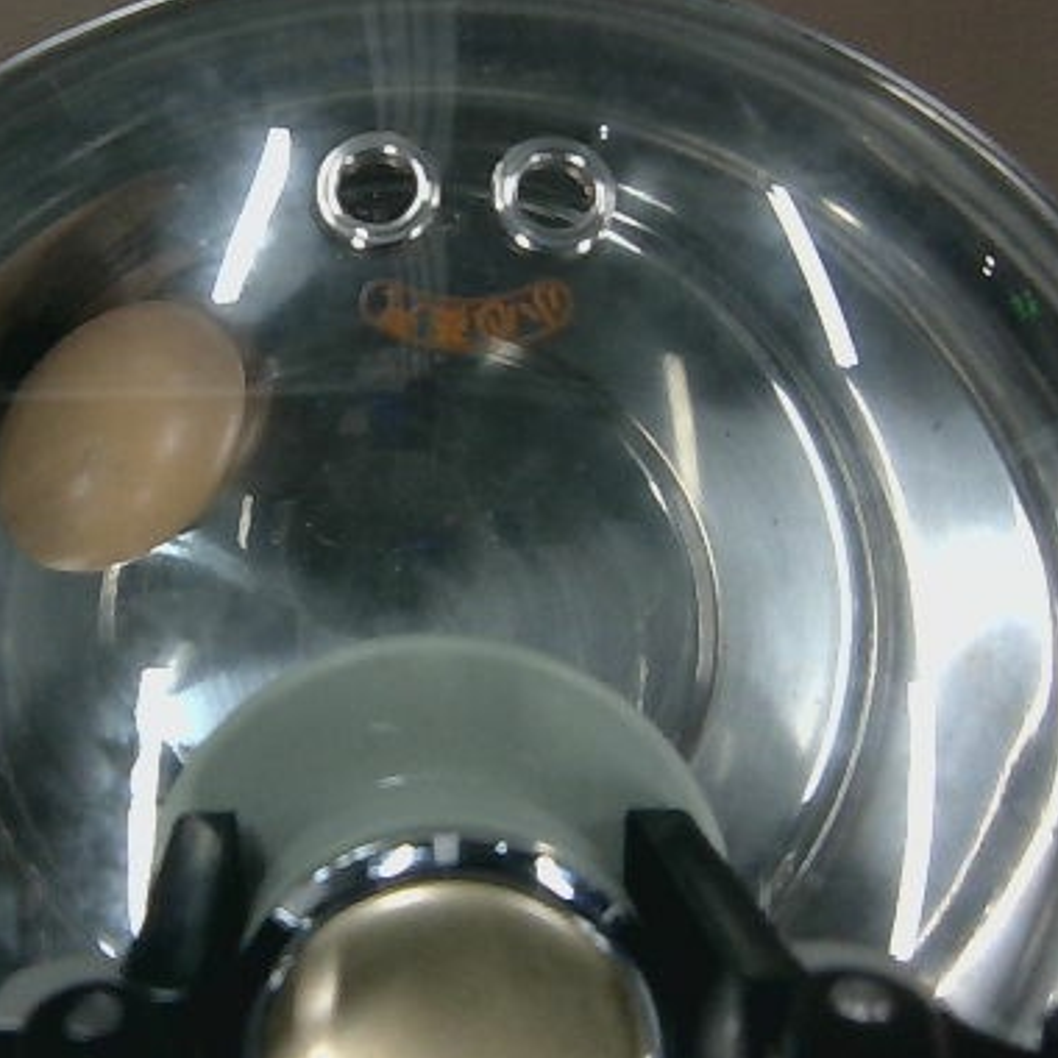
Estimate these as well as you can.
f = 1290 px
[request] Would you mind estimating how wide the egg is?
1: 5.7 cm
2: 2.0 cm
3: 1.1 cm
4: 3.3 cm
[reply] 1: 5.7 cm
[request] How far off is the lid from whoever took this picture?
1: 42.3 cm
2: 24.7 cm
[reply] 2: 24.7 cm
[request] How far away from the viewer does the egg sit?
1: 11.9 cm
2: 24.6 cm
[reply] 2: 24.6 cm
[request] Please estimate how far the egg at <121, 430> lies from the lid at <672, 360>.
1: 5.5 cm
2: 2.8 cm
3: 10.6 cm
[reply] 3: 10.6 cm
